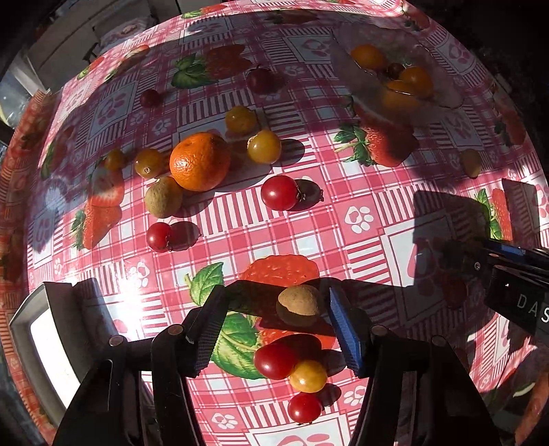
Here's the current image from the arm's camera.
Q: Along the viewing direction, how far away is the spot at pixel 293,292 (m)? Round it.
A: 0.11 meters
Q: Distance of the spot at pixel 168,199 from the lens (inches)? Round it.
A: 5 inches
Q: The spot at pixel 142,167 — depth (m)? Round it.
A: 0.12 meters
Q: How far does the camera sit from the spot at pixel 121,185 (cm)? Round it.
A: 14 centimeters
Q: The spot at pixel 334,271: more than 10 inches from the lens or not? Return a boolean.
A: False
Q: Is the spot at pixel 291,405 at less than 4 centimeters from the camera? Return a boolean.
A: False
